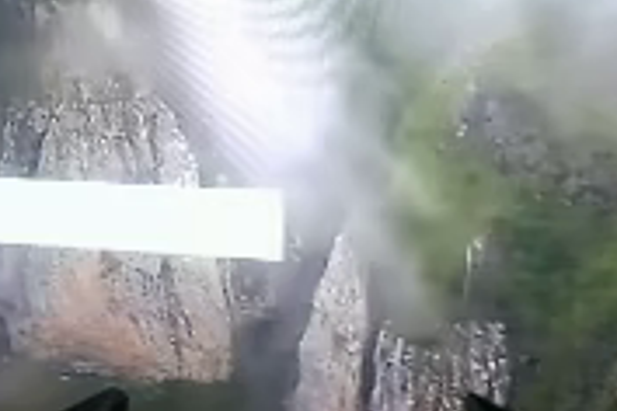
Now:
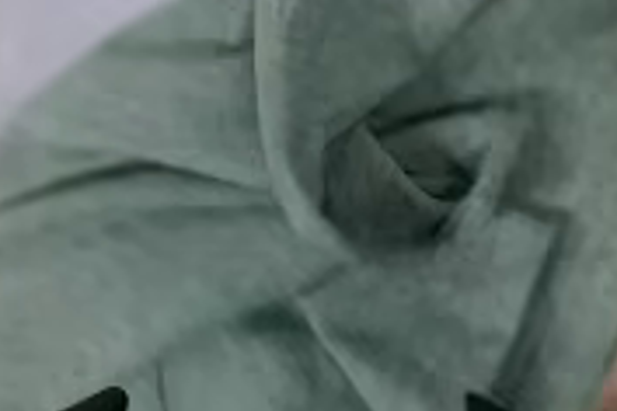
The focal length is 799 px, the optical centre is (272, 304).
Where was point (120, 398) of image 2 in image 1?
on the gripper
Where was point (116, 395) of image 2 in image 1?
on the gripper
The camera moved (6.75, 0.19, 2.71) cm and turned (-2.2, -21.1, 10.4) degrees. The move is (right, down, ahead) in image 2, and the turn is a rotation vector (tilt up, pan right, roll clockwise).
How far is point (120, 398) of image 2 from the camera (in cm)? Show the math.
Same point in image 1: it moves with the camera, so can't triangulate
Depth by eye ≈ 19.2 cm
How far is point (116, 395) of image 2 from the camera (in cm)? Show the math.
Same point in image 1: it moves with the camera, so can't triangulate
Depth by eye ≈ 19.3 cm
